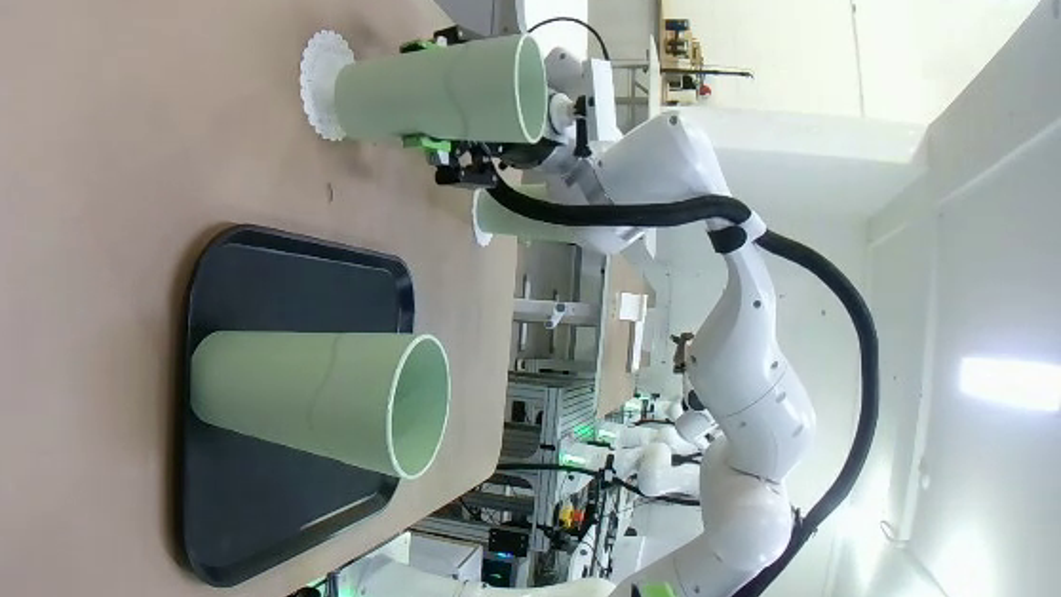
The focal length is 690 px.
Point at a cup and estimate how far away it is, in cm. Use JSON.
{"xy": [352, 400], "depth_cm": 37.4}
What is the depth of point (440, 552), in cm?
235.7
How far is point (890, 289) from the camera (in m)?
3.92
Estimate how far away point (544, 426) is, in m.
2.45
